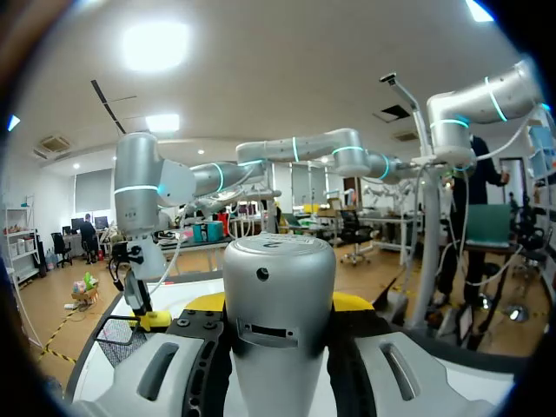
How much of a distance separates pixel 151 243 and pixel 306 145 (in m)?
0.644

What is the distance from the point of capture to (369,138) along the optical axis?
380.3cm

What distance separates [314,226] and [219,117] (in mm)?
2434

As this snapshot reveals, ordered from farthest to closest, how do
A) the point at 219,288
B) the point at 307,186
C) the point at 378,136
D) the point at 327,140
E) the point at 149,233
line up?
the point at 307,186, the point at 378,136, the point at 327,140, the point at 219,288, the point at 149,233

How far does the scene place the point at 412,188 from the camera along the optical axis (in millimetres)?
2688

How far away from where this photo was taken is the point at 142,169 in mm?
258

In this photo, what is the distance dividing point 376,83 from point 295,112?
4.805 ft

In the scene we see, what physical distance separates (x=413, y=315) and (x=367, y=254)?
2644mm

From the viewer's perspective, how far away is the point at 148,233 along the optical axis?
282 mm

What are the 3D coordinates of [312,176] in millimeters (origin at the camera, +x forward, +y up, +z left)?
(5190, 1104, -857)

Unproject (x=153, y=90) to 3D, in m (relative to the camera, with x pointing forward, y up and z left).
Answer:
(1.538, 1.633, 1.696)

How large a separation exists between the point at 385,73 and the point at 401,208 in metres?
2.201

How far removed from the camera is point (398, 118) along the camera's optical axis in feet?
8.628

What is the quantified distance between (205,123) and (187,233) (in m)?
2.311

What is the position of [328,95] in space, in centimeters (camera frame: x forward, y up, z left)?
(224.6, 176.0, -68.2)

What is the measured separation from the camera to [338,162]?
0.645 m

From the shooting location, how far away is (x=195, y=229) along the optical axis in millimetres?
1502

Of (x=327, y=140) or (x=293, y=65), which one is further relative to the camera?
(x=293, y=65)

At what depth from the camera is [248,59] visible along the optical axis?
57.01 inches

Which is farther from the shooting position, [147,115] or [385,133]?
[385,133]

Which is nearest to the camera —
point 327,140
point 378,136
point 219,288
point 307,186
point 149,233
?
point 149,233

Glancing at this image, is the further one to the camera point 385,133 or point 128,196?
point 385,133

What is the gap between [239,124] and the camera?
3.147 meters
